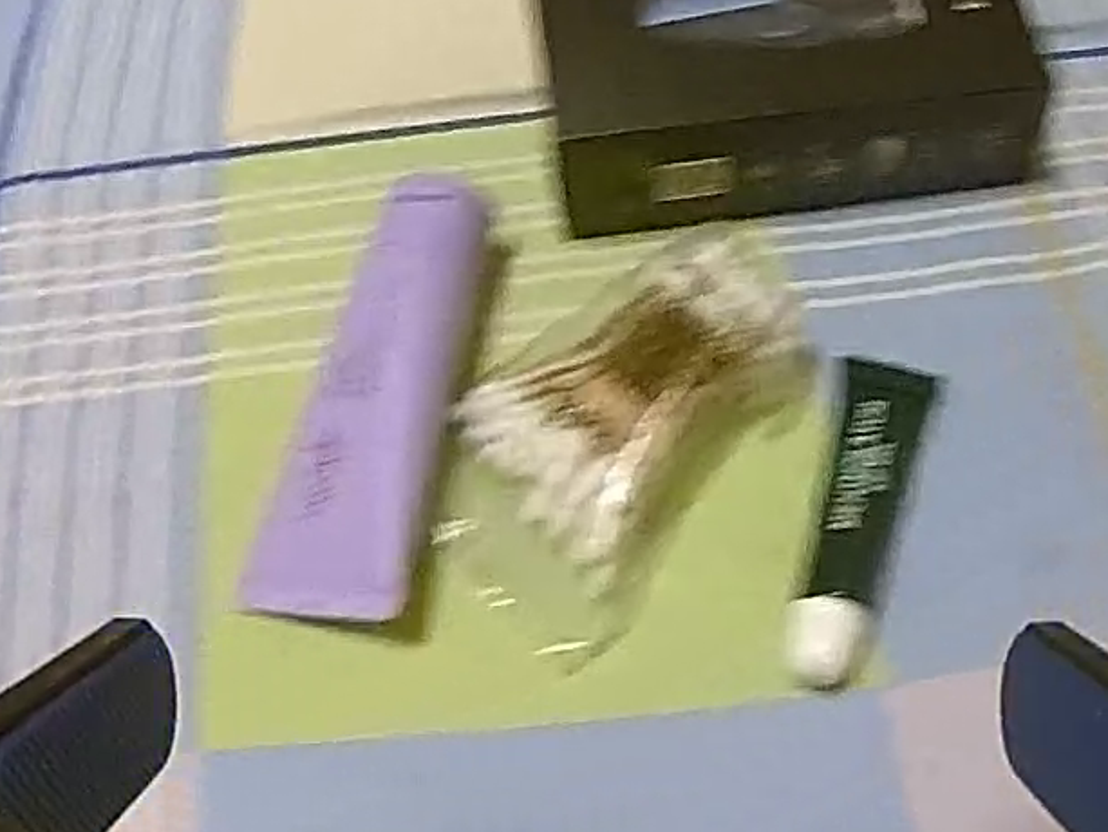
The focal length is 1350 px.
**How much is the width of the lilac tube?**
Around 32 mm

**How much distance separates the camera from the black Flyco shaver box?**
Around 324 mm

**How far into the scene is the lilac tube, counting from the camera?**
Around 288 mm

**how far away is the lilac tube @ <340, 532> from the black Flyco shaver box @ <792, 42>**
Around 159 mm

